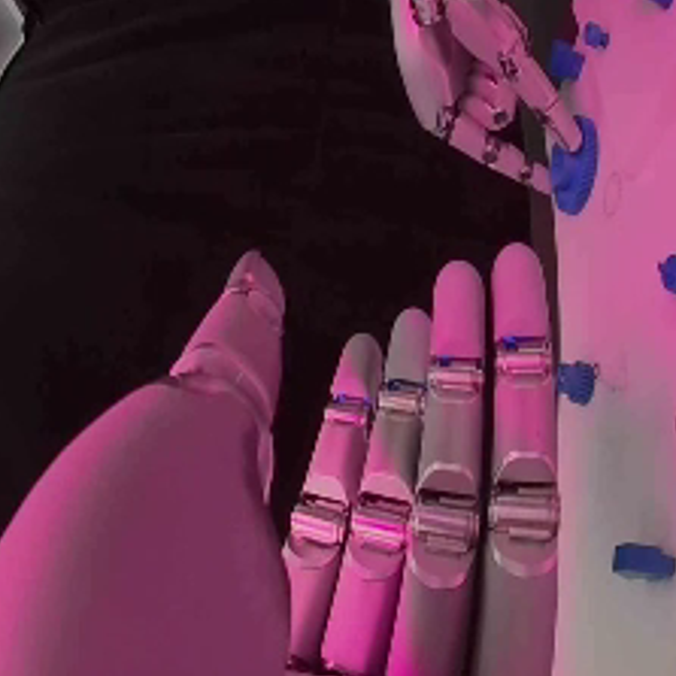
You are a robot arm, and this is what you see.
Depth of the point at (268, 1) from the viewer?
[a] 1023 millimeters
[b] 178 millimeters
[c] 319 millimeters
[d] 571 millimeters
a
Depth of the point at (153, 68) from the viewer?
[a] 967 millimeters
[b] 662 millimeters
a
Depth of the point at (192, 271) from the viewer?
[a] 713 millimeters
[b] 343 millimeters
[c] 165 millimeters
a
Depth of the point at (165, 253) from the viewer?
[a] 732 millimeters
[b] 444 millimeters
a
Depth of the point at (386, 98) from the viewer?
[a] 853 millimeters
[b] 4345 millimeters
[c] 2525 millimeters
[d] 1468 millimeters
a
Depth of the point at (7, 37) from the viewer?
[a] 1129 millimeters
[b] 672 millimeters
a
